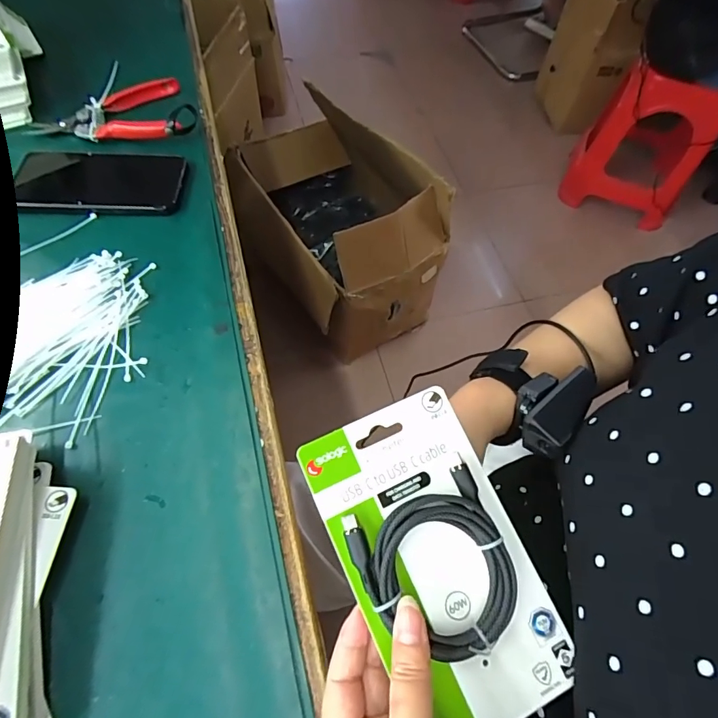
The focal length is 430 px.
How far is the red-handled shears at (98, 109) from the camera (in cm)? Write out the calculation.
Edge pixels: (32, 124), (175, 95)
Actual size across the view ≈ 15.8 cm
Apparent size = √((175 − 32)² + (124 − 95)²) = 146 px
Distance from the camera = focal length × actual size / apparent size = 430 × 15.8 / 146 = 46.5 cm
